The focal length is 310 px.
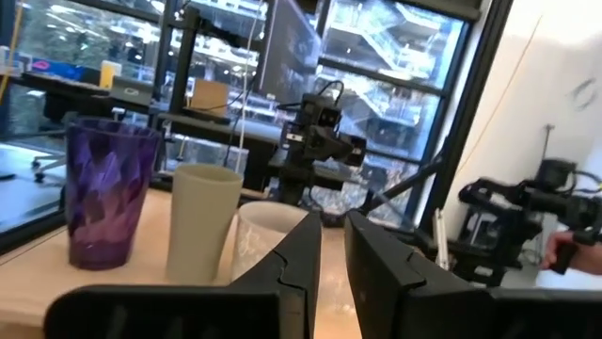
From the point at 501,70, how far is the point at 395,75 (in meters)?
0.99

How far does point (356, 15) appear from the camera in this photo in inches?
124.16

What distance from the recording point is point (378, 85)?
3339 mm

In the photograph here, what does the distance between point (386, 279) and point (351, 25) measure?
11.548 ft

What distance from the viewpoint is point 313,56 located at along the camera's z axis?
147.0cm

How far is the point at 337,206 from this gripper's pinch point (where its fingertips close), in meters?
0.81

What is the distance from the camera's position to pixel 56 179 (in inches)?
102.98

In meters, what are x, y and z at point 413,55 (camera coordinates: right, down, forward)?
(1.183, -1.270, 3.270)

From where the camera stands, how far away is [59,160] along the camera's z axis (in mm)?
2857

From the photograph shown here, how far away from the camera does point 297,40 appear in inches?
48.01

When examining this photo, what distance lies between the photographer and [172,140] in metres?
1.15

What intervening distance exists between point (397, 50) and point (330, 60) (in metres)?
0.72

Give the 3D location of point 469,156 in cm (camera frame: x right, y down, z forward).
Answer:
(168.8, -16.4, 307.9)

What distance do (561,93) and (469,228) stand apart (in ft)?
5.10

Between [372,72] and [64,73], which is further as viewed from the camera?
[372,72]

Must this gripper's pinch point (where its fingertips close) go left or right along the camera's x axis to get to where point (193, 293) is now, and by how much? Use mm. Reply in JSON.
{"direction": "left", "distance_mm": 23}

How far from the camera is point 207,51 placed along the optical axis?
9.707ft

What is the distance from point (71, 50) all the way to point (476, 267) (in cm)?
383.8

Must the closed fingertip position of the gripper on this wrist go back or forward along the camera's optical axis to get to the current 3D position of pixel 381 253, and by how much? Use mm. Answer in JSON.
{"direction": "back", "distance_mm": 37}

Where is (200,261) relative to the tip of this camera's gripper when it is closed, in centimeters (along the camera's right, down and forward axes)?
(-12.5, 8.0, 23.1)

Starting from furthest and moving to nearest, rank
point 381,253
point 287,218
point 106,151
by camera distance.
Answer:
point 287,218, point 106,151, point 381,253

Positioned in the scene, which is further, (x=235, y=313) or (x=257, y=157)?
(x=257, y=157)

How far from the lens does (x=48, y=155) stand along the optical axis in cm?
290.6

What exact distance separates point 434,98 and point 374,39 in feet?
3.08

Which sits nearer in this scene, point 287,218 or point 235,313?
point 235,313

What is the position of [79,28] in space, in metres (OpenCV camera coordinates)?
(-2.206, -1.417, 2.963)

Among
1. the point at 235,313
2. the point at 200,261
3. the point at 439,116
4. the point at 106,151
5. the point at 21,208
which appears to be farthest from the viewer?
the point at 439,116
